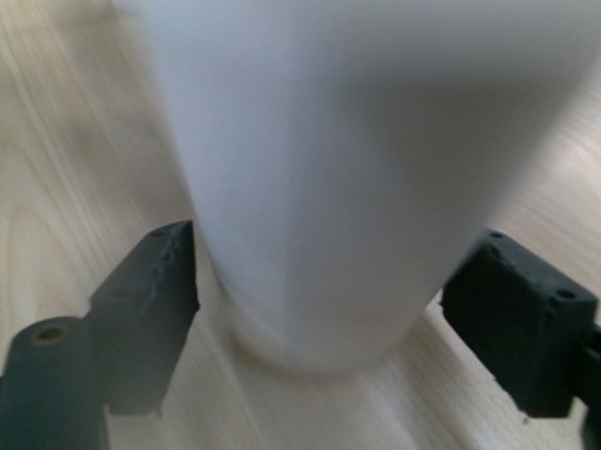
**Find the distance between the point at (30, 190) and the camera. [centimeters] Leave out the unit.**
14.8

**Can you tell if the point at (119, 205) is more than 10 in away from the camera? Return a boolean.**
False

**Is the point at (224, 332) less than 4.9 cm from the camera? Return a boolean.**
False

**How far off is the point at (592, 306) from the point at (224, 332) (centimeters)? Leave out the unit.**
8.7

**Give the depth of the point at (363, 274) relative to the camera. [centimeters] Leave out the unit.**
6.9

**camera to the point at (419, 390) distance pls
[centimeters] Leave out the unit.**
10.9

